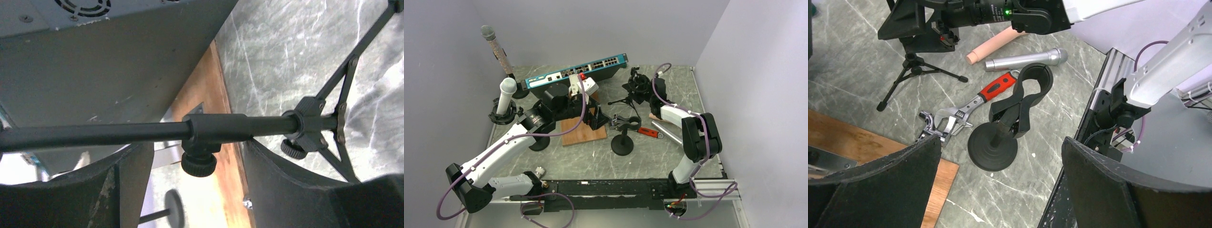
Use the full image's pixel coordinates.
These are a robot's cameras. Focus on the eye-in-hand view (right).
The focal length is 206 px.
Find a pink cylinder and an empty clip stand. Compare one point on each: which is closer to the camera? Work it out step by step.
Pink cylinder: pixel (991, 45), depth ≈ 53.8 cm
Empty clip stand: pixel (1008, 123), depth ≈ 23.7 cm
Compare the depths: 23.7 < 53.8
Closer to the camera: empty clip stand
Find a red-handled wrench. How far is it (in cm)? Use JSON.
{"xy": [969, 106], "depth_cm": 47.1}
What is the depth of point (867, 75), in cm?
45.2
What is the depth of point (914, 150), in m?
0.109
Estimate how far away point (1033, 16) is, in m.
0.275
